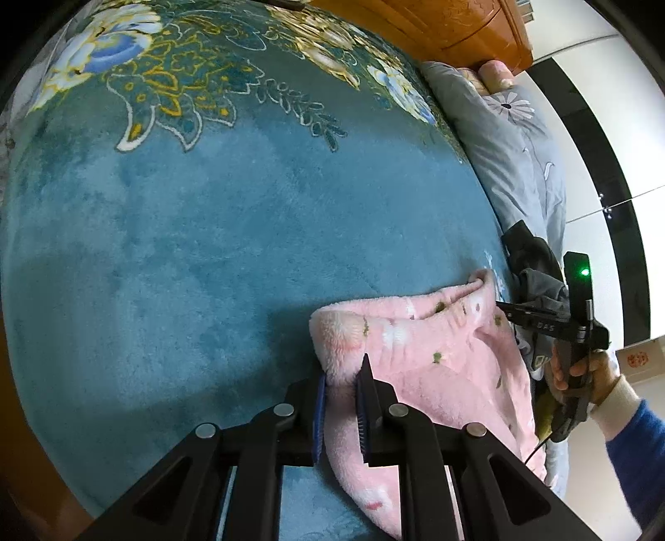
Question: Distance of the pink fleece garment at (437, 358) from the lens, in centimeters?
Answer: Roughly 17.9 centimeters.

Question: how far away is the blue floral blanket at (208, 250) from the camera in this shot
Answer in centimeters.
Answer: Roughly 12.1 centimeters.

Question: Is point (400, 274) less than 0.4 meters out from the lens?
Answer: Yes.

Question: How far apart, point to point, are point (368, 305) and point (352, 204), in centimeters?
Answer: Roughly 8.7 centimeters.

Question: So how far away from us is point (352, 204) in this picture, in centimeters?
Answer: Roughly 19.7 centimeters.

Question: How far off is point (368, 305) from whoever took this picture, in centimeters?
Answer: Roughly 15.9 centimeters.

